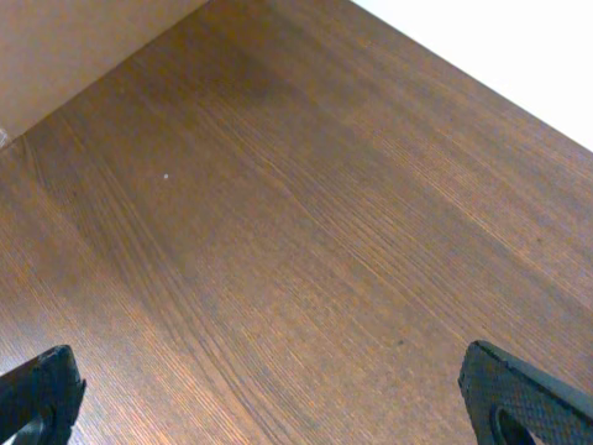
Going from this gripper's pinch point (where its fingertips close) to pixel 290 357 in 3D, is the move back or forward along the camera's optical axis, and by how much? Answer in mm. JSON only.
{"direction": "forward", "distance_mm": 248}

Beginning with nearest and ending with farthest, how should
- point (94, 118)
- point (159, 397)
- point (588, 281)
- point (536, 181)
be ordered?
1. point (159, 397)
2. point (588, 281)
3. point (536, 181)
4. point (94, 118)

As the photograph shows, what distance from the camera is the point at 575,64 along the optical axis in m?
0.38

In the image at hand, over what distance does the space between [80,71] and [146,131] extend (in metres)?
0.11

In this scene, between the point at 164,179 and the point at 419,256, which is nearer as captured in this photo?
the point at 419,256

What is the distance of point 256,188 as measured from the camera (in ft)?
1.34

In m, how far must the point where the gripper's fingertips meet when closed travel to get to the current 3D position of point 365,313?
0.28

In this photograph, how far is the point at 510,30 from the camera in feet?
1.32

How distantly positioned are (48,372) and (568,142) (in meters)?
0.50

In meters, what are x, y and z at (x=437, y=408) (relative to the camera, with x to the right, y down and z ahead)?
(0.114, 0.151, 0.328)

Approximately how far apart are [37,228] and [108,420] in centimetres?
20.3

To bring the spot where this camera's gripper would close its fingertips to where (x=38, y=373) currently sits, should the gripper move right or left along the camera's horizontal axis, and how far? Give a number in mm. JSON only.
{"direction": "left", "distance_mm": 45}

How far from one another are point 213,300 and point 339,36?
0.35 m

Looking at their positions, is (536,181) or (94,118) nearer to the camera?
(536,181)

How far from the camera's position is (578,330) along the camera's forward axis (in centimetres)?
35.4

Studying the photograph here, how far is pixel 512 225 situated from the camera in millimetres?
393

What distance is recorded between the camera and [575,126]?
1.383 feet

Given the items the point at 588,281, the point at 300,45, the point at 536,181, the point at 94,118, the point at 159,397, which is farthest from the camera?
the point at 300,45

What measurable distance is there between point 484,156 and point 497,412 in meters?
0.39

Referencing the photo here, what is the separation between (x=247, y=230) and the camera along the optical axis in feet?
1.28

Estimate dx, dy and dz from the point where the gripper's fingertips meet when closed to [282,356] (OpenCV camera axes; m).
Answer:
(-0.007, 0.081, 0.249)

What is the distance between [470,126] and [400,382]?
27.5 cm

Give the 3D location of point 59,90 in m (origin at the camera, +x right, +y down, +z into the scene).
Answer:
(-0.268, -0.149, 0.439)

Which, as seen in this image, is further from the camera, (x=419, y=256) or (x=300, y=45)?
(x=300, y=45)

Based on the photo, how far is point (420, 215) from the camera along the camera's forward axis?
39.7cm

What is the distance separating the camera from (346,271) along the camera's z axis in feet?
1.23

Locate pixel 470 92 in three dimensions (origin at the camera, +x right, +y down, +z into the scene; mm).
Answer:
(194, -146, 457)
